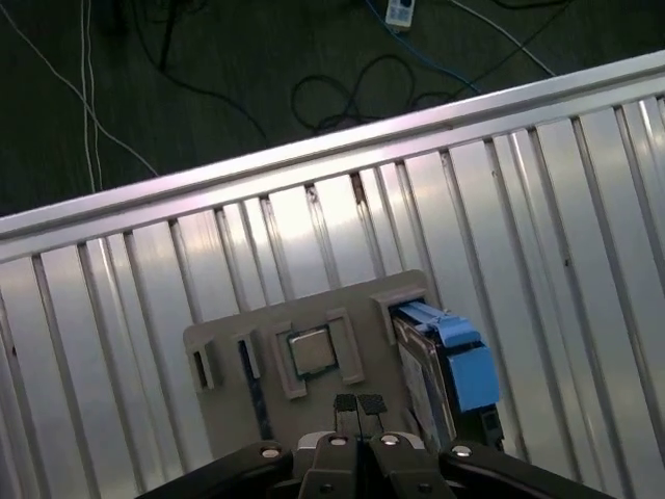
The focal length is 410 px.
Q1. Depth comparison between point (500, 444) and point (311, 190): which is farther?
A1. point (311, 190)

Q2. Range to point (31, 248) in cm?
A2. about 34.7 centimetres

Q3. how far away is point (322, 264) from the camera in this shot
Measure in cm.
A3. about 35.2 centimetres

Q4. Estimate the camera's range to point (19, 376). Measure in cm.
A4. about 34.6 centimetres

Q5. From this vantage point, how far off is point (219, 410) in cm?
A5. about 33.8 centimetres

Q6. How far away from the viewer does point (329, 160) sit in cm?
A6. about 36.3 centimetres

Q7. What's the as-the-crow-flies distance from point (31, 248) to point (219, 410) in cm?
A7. about 21.0 centimetres

